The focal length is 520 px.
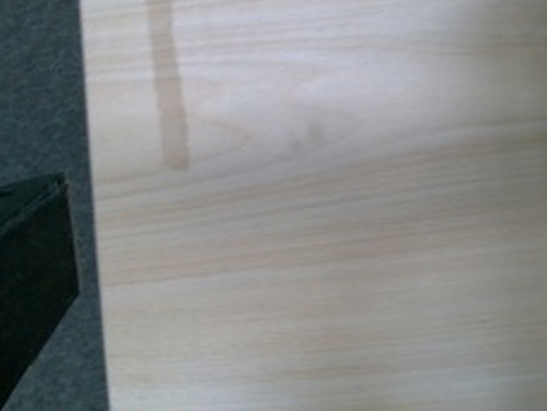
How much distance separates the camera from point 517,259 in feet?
0.59

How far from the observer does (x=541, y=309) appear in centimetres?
17.7

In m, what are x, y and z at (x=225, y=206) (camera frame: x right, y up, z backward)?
(-0.017, 0.000, -0.190)

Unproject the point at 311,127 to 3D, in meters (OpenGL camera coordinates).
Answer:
(0.014, 0.029, -0.190)

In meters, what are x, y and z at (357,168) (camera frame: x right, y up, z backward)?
(0.030, 0.013, -0.187)

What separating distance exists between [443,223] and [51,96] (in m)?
0.83

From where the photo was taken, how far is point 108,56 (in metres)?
0.20

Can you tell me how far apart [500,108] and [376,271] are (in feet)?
0.24

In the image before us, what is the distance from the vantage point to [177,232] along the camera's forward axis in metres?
0.19

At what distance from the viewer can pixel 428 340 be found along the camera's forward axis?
0.589ft

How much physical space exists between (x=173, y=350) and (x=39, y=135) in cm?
77.9

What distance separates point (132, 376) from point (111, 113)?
9.6 centimetres

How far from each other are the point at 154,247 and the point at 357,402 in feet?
0.30

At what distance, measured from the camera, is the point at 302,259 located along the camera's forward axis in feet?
0.61

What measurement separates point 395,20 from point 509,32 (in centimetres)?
4.2

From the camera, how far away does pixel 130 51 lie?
198 mm

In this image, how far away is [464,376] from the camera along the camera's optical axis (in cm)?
17.8

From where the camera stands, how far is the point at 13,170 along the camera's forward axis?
0.86 meters
